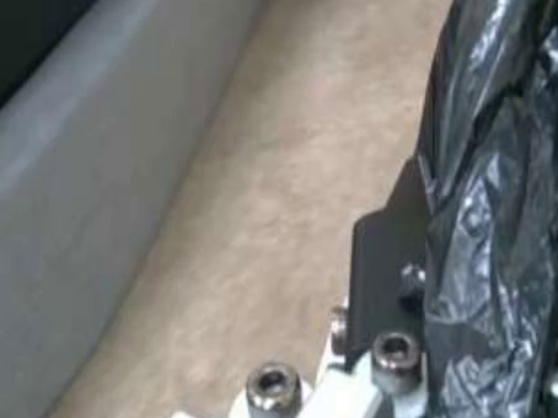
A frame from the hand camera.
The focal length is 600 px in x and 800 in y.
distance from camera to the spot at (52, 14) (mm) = 497
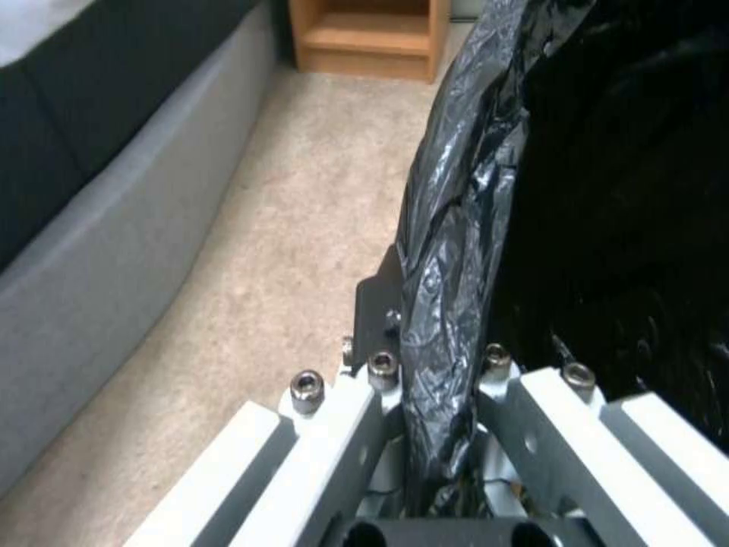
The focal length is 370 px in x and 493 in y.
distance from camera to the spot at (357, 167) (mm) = 782
